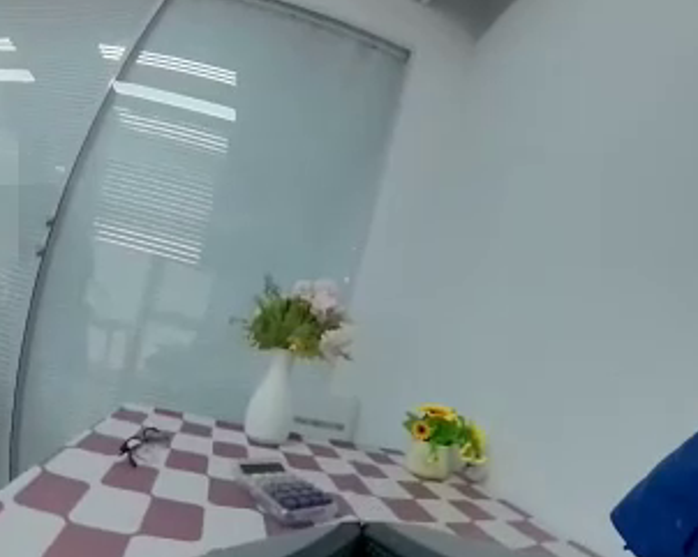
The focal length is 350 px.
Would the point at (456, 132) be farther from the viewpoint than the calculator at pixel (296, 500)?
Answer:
yes
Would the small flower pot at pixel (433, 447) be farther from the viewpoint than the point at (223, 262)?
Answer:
no
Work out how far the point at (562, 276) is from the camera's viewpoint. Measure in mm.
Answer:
694 mm
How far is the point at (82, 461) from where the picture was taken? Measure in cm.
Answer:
34.9 cm
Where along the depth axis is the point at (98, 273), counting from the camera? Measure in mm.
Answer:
1058 mm
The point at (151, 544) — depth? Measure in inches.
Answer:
9.3 in
